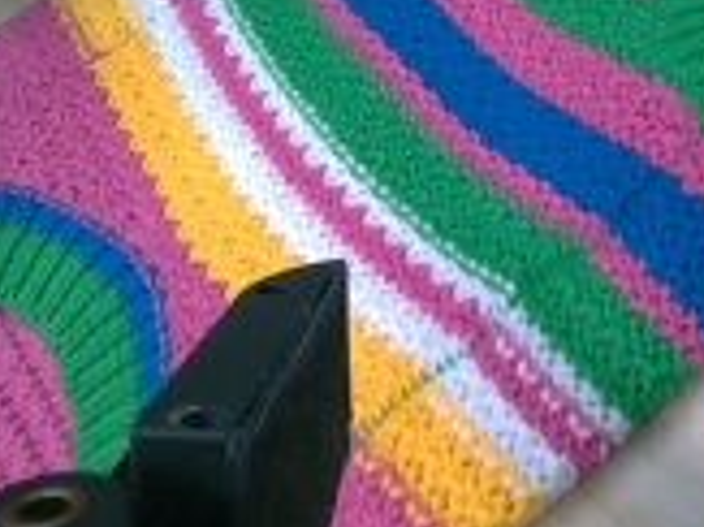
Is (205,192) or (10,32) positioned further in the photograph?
(10,32)

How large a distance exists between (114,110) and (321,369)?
13.3 cm

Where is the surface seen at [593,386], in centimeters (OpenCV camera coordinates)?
(3.8, 1.9, 14.3)

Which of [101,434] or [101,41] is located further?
[101,41]

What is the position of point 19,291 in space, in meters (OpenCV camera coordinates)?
(-0.063, 0.005, 0.195)

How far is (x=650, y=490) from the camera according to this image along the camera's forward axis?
14.1 cm

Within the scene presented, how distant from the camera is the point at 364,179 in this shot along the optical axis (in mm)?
177

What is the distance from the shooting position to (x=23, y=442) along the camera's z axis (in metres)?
0.181

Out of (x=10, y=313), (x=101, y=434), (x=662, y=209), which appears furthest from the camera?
(x=10, y=313)

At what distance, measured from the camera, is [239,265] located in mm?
178

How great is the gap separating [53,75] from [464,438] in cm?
12.5

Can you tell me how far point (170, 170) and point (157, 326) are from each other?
0.116ft

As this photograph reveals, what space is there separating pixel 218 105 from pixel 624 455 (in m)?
0.108

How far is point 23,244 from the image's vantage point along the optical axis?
0.198 meters

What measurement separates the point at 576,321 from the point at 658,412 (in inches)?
0.78

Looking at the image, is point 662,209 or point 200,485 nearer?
point 200,485

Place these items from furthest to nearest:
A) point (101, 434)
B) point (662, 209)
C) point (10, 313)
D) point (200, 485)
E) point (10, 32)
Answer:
point (10, 32) → point (10, 313) → point (101, 434) → point (662, 209) → point (200, 485)

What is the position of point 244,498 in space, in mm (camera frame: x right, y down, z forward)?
(-7, 17, 70)

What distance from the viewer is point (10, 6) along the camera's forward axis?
0.248 meters

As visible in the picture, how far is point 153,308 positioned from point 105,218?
1.02 inches

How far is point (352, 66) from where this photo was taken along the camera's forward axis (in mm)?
188

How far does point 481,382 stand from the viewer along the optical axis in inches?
5.91

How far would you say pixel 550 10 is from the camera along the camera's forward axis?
0.181m
